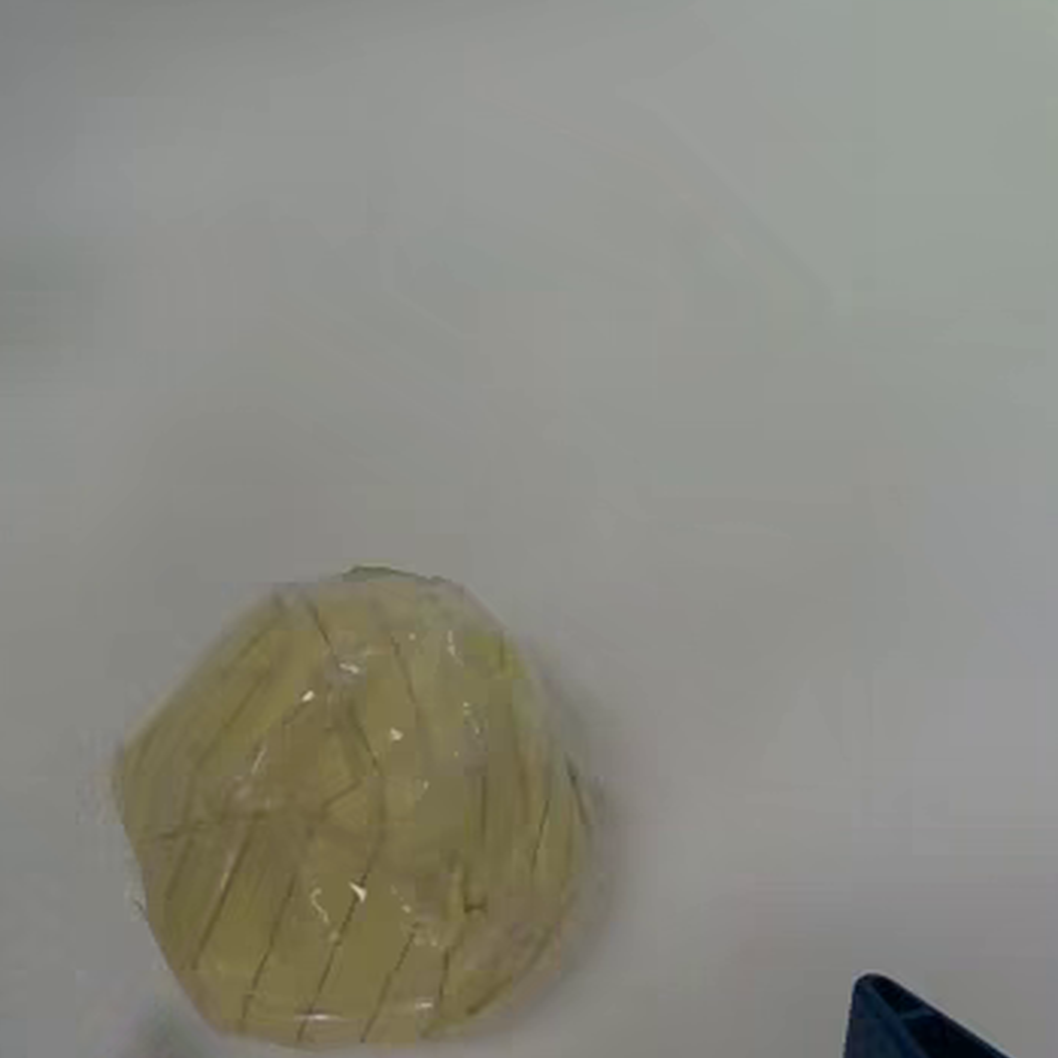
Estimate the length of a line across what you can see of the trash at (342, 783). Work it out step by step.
True size: about 6.4 cm
Edge pixels: (267, 599), (446, 1037)
Size in the image = sqrt((446 - 267)^2 + (1037 - 599)^2) = 473 px
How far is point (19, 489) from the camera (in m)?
0.221
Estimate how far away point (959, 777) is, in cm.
20.8
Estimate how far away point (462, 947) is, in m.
0.146
